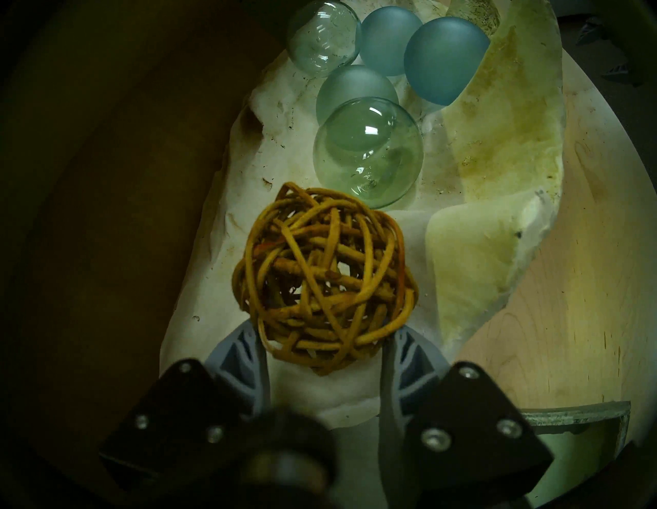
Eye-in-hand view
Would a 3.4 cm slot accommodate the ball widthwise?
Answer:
No.
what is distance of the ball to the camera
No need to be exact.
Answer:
9 cm.
